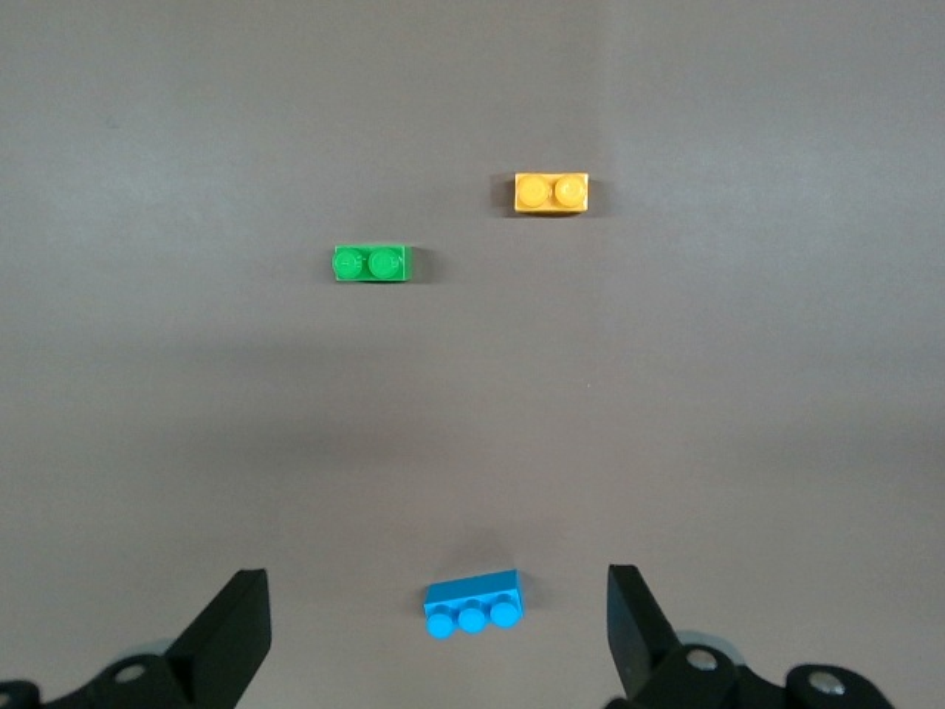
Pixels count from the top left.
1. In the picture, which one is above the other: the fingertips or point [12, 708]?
the fingertips
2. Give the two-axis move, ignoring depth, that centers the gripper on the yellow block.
right: 0.065 m, then up: 0.176 m
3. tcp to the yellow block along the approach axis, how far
0.338 m
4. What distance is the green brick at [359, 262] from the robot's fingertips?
0.369 m
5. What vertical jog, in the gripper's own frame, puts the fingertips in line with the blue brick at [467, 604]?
down: 0.207 m
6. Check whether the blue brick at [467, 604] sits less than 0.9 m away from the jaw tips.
yep
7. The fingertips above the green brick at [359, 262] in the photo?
nope
